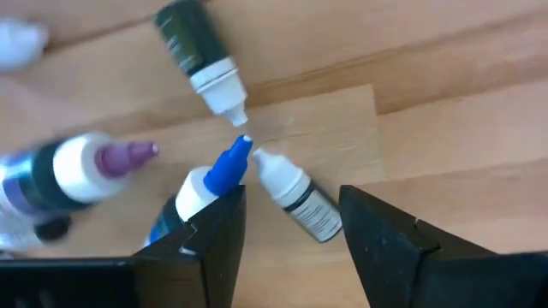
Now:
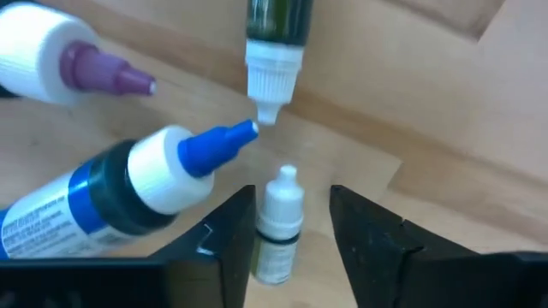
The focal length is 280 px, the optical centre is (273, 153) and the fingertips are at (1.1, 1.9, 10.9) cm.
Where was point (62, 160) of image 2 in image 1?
[139, 232]
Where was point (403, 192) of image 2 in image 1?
[395, 108]
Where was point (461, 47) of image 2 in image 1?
out of view
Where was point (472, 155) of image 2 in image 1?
[426, 41]
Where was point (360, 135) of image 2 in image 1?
[324, 87]
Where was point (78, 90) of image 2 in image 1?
[118, 177]
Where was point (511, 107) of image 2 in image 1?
out of view
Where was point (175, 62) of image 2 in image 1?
[170, 123]
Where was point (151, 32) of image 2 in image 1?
[144, 113]
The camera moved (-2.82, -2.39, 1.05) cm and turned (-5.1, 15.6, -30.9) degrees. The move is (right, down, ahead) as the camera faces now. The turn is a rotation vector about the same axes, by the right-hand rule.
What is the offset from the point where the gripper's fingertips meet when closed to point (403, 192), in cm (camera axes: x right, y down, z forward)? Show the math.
Match in image 1: (395, 108)
Lens distortion: small
Corrected for the turn = (395, 108) rotated by (5.1, -15.6, 30.9) degrees = (327, 133)
Disparity in x = 327 − 403 = -76 px
Pixels from centre = 327 − 273 = 54 px
Depth = (focal length × move right − pixels from centre × move ahead) ÷ disparity = (280 × (-2.82) − 54 × 1.05) ÷ (-76) = (-789.6 − 56.7) ÷ (-76) = -846.3 ÷ (-76) = 11.1 cm
Right of the camera = (x − centre x) × depth ÷ focal length = (403 − 273) × 11.1 ÷ 280 = 5.2 cm
Down from the camera = (y − centre y) × depth ÷ focal length = (192 − 153) × 11.1 ÷ 280 = 1.5 cm
Offset = (right, down, depth) − fingertips = (5.2, 1.5, 11.1) − (1.1, 1.9, 10.9) = (4.1, -0.4, 0.2) cm
Between the fingers? maybe
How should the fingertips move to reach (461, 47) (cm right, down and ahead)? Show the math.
Match in image 1: out of view, so can't triangulate
Depth by eye ≈ 8.9 cm
Right of the camera = (x − centre x) × depth ÷ focal length = (461 − 273) × 8.9 ÷ 280 = 6.0 cm
Down from the camera = (y − centre y) × depth ÷ focal length = (47 − 153) × 8.9 ÷ 280 = -3.4 cm
Offset = (right, down, depth) − fingertips = (6.0, -3.4, 8.9) − (1.1, 1.9, 10.9) = (4.9, -5.3, -2.0) cm
Between the fingers? no
